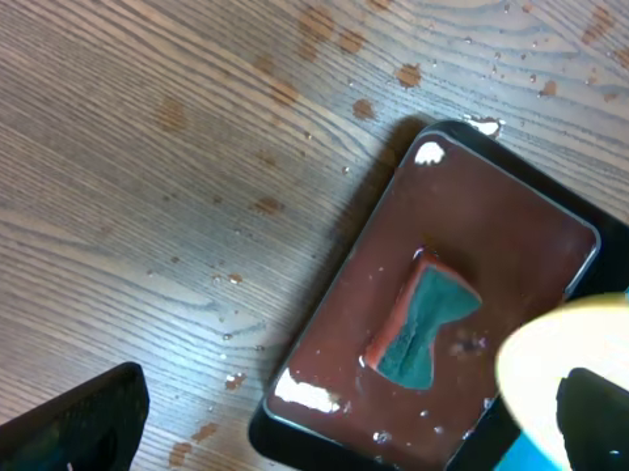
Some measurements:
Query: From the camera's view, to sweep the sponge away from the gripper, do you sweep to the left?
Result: no
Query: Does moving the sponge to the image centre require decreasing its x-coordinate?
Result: yes
